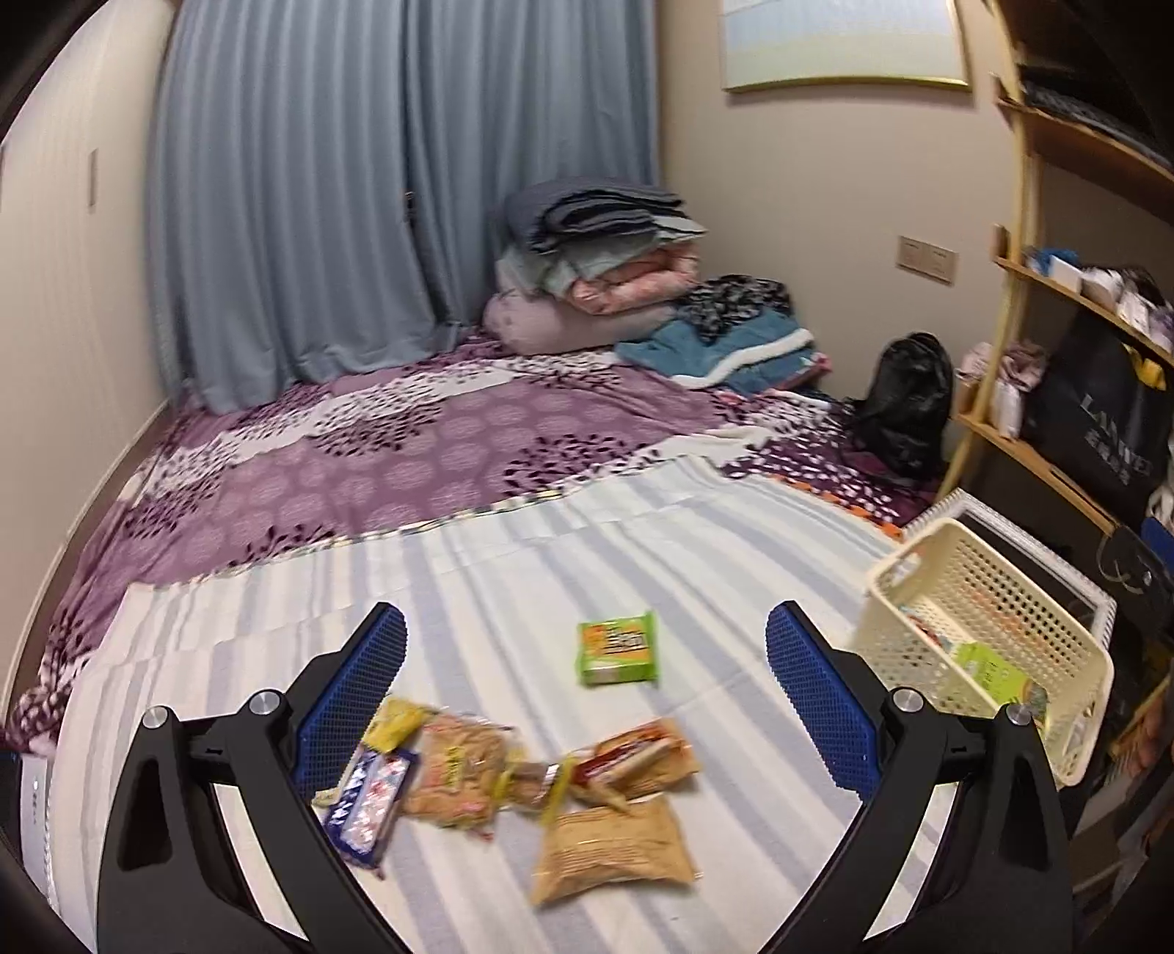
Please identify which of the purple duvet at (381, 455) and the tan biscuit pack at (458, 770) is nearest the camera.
tan biscuit pack
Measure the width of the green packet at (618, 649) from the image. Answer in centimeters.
6.8
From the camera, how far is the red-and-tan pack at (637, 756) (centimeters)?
26.7
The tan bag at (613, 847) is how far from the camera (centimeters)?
21.1
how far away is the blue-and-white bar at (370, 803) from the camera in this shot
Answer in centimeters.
24.4
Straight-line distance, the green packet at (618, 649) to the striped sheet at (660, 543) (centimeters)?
20.4
